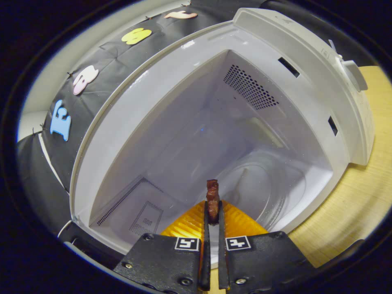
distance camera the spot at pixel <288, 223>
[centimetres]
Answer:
9.9cm
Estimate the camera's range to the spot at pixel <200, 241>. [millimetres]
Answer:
61mm
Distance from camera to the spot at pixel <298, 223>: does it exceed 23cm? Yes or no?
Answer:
no
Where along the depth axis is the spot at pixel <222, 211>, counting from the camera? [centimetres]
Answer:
10.8cm
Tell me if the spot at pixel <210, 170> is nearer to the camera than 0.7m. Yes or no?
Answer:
yes
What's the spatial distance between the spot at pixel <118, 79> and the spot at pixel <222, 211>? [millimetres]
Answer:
758mm
